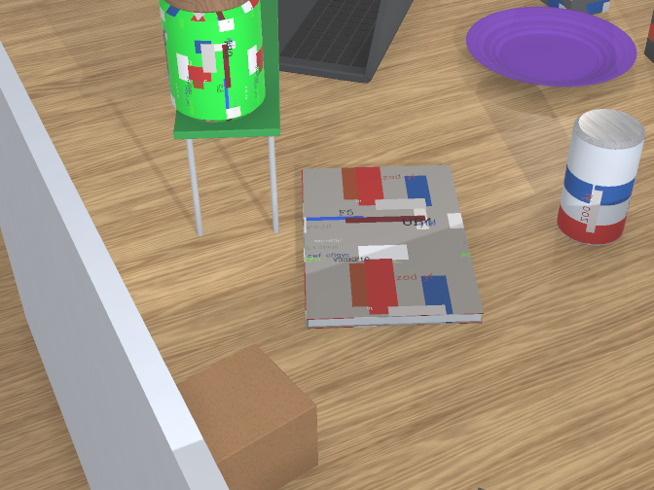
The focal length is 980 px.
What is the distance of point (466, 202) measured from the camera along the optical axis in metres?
1.020

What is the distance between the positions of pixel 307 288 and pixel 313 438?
0.196 meters

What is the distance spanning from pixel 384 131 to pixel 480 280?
0.892 feet

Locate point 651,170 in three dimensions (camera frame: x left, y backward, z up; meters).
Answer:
(-0.354, -1.062, 0.081)

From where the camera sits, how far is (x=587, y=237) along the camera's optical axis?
37.54 inches

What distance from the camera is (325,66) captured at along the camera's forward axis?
4.008ft

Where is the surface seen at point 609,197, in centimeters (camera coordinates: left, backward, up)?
(-26.7, -92.1, 4.5)

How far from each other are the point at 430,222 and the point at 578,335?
7.59 inches

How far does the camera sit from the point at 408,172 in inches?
41.04

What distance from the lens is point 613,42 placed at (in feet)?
4.136

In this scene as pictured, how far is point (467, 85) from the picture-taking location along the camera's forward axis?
1.208 metres

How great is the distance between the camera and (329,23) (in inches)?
51.64

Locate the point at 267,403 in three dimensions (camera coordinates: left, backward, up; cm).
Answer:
(4.4, -71.7, -11.6)

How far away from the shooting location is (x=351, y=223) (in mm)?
976

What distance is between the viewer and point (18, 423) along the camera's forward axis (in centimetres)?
169.4

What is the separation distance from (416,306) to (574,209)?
0.194m

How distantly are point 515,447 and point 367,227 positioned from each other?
0.948 ft
